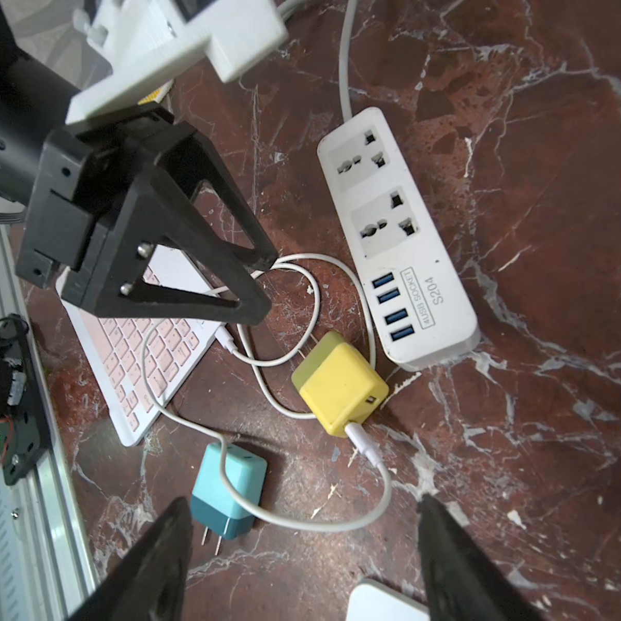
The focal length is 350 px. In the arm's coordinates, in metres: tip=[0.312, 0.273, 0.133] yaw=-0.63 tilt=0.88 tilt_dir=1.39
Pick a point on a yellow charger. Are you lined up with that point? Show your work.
Yellow charger: at (342, 389)
Spot straight below the gripper: (405, 470)
Gap right in the picture ≈ -0.025 m
Gap up in the picture ≈ 0.041 m
Picture right, in the arm's axes = (cos(yaw), sin(yaw)) = (cos(-0.63), sin(-0.63)) = (0.808, -0.589)
Picture up, in the arm's axes = (-sin(yaw), cos(yaw)) = (0.589, 0.808)
Move = gap right × picture right + gap up × picture up = -0.025 × (0.808, -0.589) + 0.041 × (0.589, 0.808) = (0.004, 0.048) m
Target = tip + move = (0.312, 0.273) + (0.004, 0.048) = (0.316, 0.321) m
Length of the move = √(0.004² + 0.048²) = 0.048 m
Lined up (within 0.02 m)? 0.048 ≥ 0.02, so no
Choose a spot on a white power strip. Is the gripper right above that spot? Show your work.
White power strip: at (422, 309)
Spot straight below the gripper: (405, 470)
Gap right in the picture ≈ 0.022 m
Gap up in the picture ≈ 0.078 m
Picture right, in the arm's axes = (cos(yaw), sin(yaw)) = (cos(-0.63), sin(-0.63)) = (0.808, -0.589)
Picture up, in the arm's axes = (-sin(yaw), cos(yaw)) = (0.589, 0.808)
Move = gap right × picture right + gap up × picture up = 0.022 × (0.808, -0.589) + 0.078 × (0.589, 0.808) = (0.064, 0.050) m
Target = tip + move = (0.312, 0.273) + (0.064, 0.050) = (0.376, 0.323) m
Length of the move = √(0.064² + 0.050²) = 0.081 m
Lined up (within 0.02 m)? 0.081 ≥ 0.02, so no
